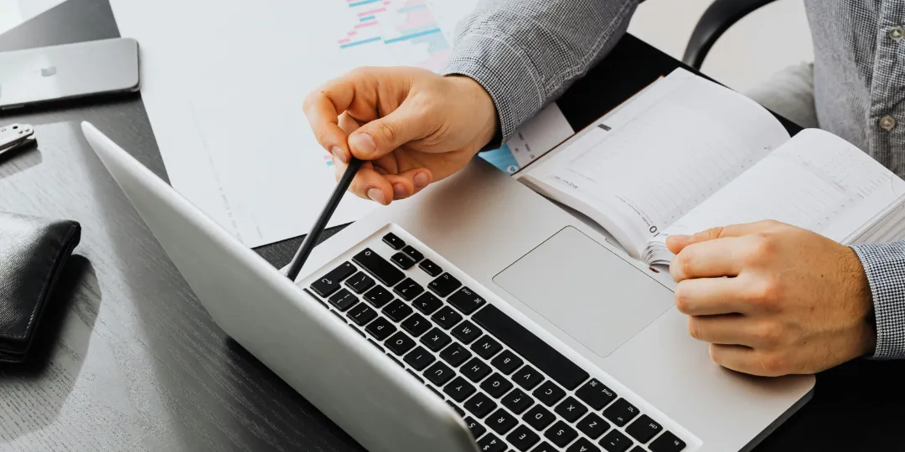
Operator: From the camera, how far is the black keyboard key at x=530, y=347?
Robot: Maybe 82.1 cm.
